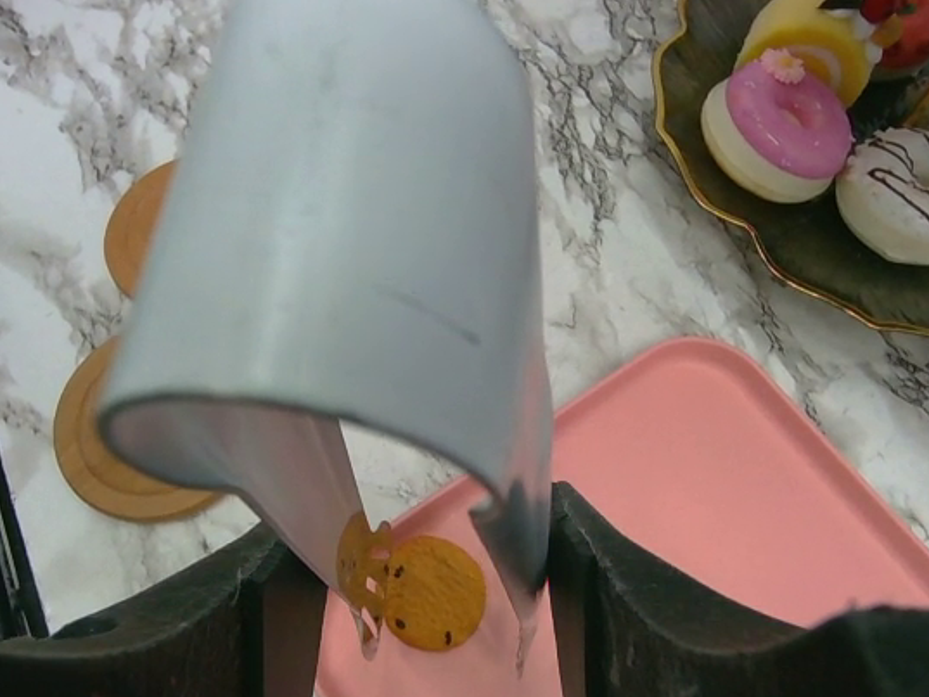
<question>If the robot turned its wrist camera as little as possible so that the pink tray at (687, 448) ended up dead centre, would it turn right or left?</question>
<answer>right</answer>
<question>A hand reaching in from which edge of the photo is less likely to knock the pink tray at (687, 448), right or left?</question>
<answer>left</answer>
